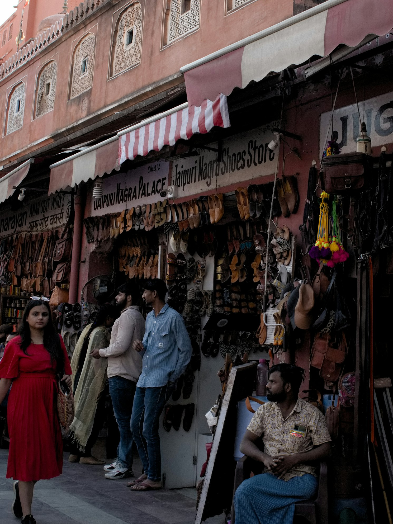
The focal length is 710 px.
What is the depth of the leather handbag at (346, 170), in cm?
486.7
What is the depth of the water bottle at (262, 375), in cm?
558.2
